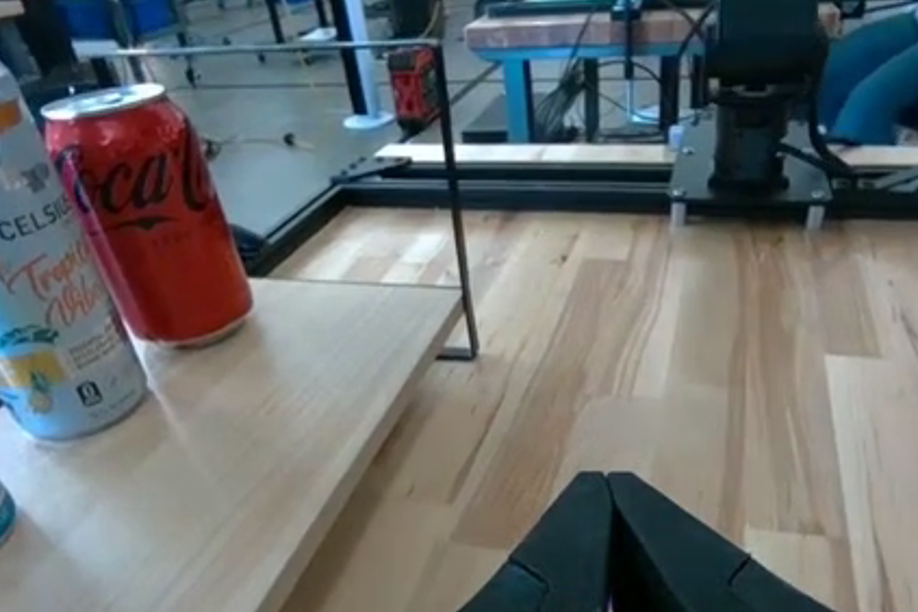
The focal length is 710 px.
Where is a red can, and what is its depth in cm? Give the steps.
Pixel: (122, 139)
Opposite edges: (100, 91), (211, 341)
Size in the image = √((211 - 100)² + (341 - 91)²) = 274 px
Actual size ≈ 12.6 cm
Distance = focal length × actual size / size in the image = 710 × 12.6 / 274 = 32.6 cm
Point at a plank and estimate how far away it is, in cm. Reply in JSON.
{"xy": [181, 506], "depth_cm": 27.8}
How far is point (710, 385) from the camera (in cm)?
39.4
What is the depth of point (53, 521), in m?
0.27
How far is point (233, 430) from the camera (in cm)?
31.6
